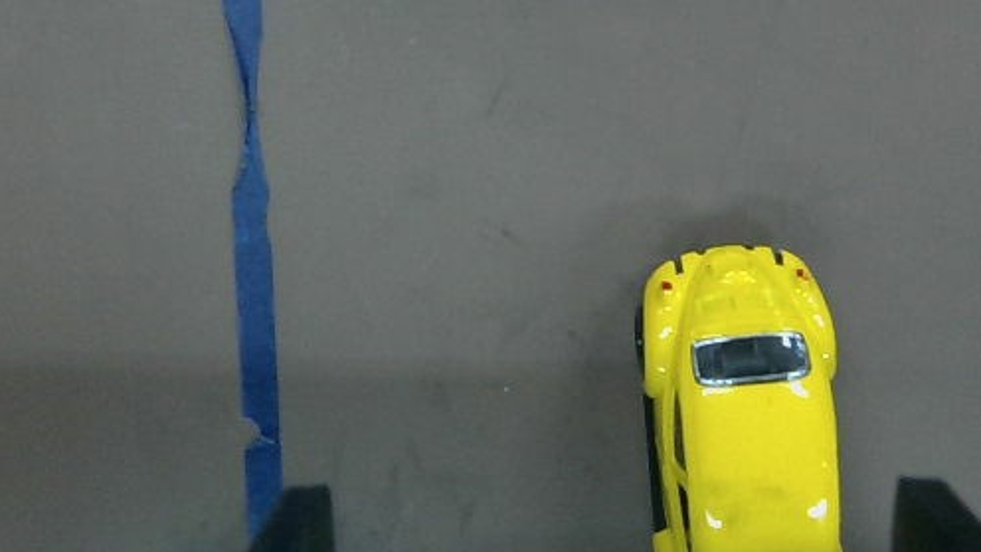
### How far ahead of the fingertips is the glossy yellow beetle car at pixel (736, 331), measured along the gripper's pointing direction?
5.4 centimetres.

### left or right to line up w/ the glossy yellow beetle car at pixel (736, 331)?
Right.

